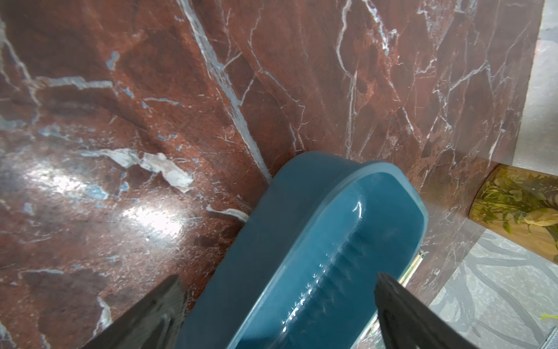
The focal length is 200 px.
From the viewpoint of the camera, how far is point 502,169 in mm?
450

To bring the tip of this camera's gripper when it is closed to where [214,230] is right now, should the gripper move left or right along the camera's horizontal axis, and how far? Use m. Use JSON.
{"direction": "left", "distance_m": 0.048}

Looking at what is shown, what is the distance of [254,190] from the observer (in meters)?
0.155

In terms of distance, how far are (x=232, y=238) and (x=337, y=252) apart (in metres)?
0.138

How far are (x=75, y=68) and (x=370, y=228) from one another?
0.256 metres

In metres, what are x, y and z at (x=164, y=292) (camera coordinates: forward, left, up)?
(0.082, 0.048, -0.047)

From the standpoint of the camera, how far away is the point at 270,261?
0.113 meters

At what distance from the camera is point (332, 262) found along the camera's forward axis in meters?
0.237

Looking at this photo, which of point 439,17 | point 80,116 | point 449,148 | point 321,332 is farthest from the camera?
point 449,148

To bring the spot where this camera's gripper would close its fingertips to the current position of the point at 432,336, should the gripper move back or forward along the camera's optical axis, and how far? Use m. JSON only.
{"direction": "back", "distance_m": 0.036}

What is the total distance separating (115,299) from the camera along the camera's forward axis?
132 millimetres

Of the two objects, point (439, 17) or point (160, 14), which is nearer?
point (160, 14)

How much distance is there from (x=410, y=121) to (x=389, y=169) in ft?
0.459

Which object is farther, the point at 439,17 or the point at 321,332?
the point at 321,332

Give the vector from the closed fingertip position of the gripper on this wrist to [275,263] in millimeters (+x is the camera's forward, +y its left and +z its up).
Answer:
(13, 1, 4)

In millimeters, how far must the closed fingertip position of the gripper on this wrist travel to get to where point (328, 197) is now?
48

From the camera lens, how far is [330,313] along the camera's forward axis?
0.750 ft

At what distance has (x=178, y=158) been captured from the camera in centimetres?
12.0

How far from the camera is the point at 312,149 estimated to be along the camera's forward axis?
168 millimetres

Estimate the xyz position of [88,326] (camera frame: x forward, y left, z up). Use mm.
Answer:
(130, 126, -95)

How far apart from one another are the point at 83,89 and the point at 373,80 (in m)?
0.199

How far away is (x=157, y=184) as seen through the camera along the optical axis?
12.0 cm

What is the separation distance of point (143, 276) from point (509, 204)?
2.147 feet

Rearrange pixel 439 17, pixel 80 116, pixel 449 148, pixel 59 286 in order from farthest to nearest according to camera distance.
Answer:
pixel 449 148, pixel 439 17, pixel 59 286, pixel 80 116

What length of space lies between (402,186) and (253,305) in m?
0.124

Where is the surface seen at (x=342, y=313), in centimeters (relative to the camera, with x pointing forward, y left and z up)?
(22.2, -7.4, -14.9)

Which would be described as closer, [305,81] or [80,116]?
[80,116]
